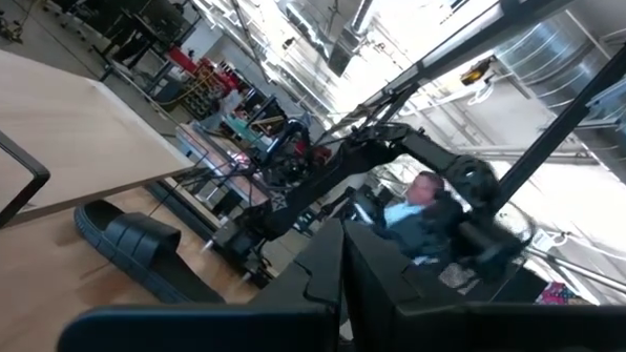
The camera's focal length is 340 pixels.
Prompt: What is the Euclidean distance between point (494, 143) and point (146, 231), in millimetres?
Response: 4520 millimetres

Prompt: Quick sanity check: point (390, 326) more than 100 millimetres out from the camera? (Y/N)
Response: N

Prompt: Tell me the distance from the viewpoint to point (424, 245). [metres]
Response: 0.497 metres

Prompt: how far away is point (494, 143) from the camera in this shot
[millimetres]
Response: 4213 millimetres

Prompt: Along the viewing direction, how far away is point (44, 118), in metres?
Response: 0.313 metres

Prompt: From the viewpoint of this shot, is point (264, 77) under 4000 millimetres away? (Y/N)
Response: N

